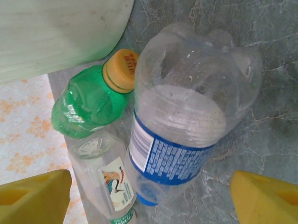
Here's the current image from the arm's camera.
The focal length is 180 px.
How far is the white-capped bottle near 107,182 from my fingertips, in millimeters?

134

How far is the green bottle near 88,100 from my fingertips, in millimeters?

97

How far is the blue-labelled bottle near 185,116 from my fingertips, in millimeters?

37

